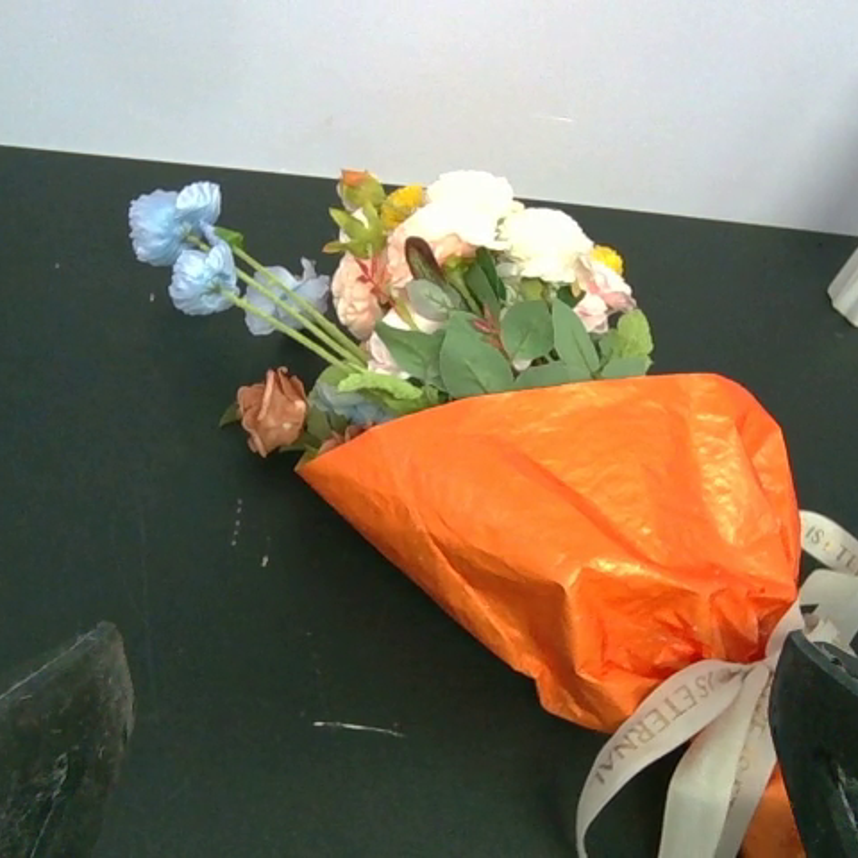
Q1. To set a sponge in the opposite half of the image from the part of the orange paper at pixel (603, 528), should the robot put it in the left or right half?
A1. Left

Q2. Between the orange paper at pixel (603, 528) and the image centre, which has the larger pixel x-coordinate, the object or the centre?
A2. The object

